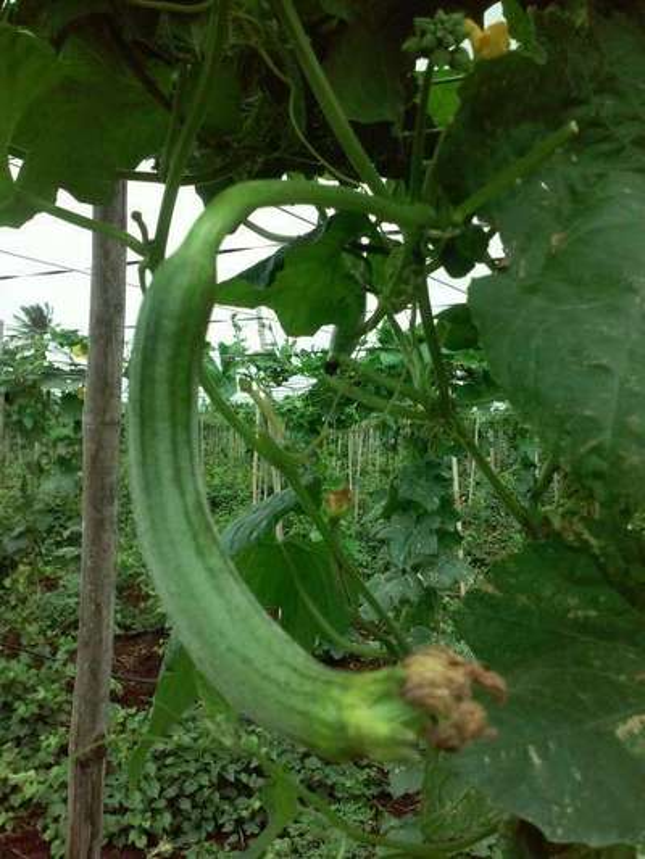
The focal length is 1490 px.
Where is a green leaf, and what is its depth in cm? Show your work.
Position in the image: (87, 126)
Opposite edges: (18, 224), (121, 60)
Apparent size = sqrt((121 - 18)**2 + (224 - 60)**2) = 194 px
Physical size ~ 11.0 cm
Distance = focal length * physical size / apparent size = 1490 * 11.0 / 194 = 84.5 cm
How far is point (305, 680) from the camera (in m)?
0.550
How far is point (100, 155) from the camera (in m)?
0.863
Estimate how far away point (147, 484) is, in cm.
59.5
